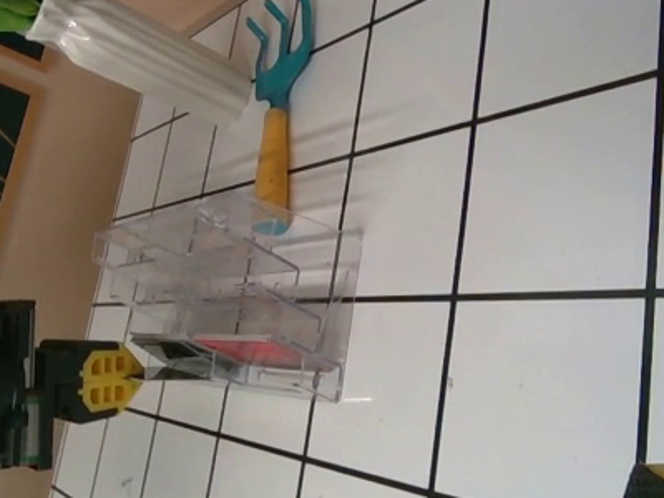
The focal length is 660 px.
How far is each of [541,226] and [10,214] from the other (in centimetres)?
63.7

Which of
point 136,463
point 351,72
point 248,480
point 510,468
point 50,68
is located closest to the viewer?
point 510,468

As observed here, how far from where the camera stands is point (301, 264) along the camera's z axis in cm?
45.6

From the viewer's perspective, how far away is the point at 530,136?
34.2 cm

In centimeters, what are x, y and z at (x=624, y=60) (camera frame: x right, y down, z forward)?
(13.5, -8.7, 31.3)

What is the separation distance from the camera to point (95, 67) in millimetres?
510

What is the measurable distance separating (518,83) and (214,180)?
0.309 metres

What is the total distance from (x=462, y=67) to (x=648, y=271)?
0.559 feet

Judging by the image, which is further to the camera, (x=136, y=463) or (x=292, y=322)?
(x=136, y=463)

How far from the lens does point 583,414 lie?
282 millimetres

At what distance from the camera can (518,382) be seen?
12.13 inches

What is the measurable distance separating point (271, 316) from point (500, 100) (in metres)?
0.211

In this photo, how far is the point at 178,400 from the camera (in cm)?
53.1

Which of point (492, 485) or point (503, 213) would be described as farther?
point (503, 213)

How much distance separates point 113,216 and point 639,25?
601mm

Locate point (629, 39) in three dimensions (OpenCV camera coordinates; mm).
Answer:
(138, -98, 315)

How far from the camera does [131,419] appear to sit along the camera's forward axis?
584 millimetres

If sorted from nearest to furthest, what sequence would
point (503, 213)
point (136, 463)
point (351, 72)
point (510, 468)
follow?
1. point (510, 468)
2. point (503, 213)
3. point (351, 72)
4. point (136, 463)

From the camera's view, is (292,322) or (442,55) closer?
(442,55)

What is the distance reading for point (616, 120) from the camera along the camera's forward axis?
30.8cm

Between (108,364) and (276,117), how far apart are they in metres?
0.223

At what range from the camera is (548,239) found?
317mm

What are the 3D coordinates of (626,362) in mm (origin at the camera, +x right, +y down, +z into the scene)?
(120, 47, 275)
